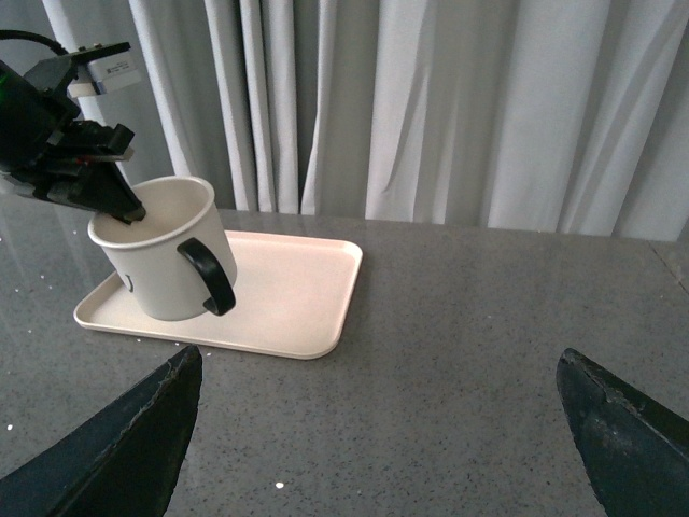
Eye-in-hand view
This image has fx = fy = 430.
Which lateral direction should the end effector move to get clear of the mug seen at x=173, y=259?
right

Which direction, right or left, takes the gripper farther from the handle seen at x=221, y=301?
right

